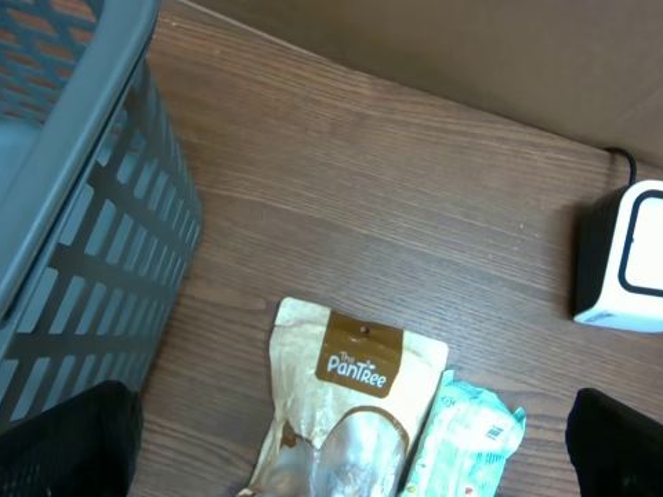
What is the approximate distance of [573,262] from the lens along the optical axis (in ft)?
1.385

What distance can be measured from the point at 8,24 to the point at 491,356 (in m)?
0.438

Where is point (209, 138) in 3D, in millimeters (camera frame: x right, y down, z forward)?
(-119, -107, 445)

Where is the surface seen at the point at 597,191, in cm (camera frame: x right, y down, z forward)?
(26.8, -5.8, 43.9)

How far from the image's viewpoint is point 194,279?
0.414 metres

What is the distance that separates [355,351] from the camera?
1.222 ft

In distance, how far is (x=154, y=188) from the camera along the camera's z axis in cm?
26.7

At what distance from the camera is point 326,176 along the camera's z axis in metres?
0.438

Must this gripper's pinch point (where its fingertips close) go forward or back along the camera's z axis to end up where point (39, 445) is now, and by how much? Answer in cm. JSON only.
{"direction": "back", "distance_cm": 2.5}

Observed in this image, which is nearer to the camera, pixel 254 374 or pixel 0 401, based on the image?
pixel 0 401

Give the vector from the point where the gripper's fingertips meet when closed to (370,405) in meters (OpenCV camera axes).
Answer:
(0.029, 0.094, 0.269)

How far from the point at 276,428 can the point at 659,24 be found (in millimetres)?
423

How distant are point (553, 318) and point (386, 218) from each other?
18.3cm

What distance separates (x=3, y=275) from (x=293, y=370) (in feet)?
0.819

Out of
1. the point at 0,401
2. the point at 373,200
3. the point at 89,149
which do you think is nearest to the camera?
the point at 89,149

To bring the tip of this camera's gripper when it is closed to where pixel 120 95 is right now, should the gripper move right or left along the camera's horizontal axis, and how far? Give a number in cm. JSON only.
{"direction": "left", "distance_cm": 8.0}

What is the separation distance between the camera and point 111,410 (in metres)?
0.090

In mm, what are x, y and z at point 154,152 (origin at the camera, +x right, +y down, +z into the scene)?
(-97, -53, 250)

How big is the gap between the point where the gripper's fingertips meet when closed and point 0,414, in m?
0.165

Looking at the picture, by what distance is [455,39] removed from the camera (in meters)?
0.389

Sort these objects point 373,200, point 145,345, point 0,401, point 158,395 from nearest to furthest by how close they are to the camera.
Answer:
point 0,401
point 145,345
point 158,395
point 373,200

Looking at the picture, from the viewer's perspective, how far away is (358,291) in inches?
16.28

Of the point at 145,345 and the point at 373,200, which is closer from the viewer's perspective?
the point at 145,345

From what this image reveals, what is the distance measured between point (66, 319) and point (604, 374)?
427 mm

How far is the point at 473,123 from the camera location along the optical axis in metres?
0.453

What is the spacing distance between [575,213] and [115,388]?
0.450 m

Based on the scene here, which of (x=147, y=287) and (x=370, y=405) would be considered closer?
(x=147, y=287)
